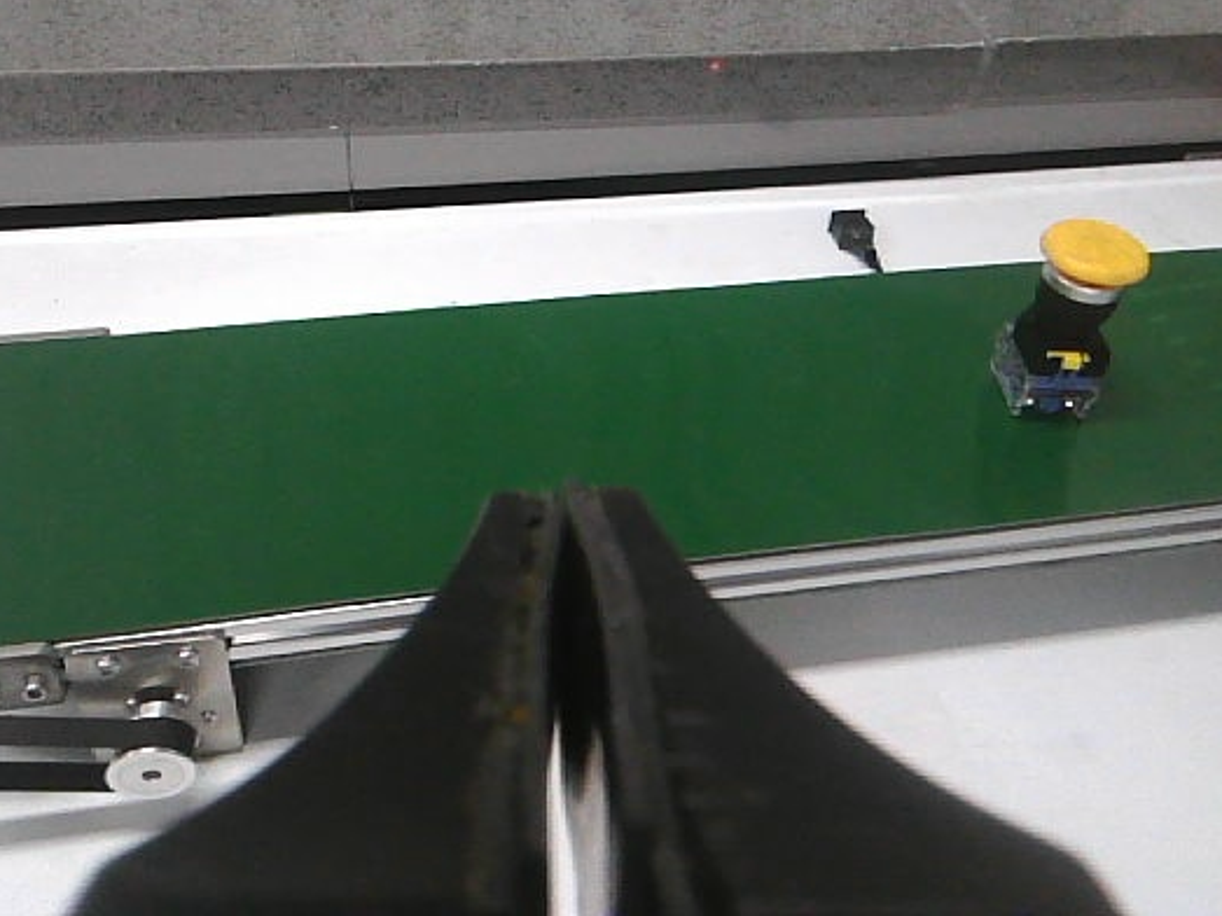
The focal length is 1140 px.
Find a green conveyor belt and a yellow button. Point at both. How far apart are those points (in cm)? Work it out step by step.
Green conveyor belt: pixel (68, 489), depth ≈ 41.3 cm
Yellow button: pixel (1092, 251), depth ≈ 42.4 cm
Difference in the image plane ≈ 38.1 cm
Depth difference = 42.4 - 41.3 = 1.1 cm
Total distance = sqrt(difference in the image plane^2 + depth difference^2) = sqrt(38.1^2 + 1.1^2) = 38.1 cm
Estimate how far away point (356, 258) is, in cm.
64.1
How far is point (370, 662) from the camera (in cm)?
43.7
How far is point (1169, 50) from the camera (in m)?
0.693
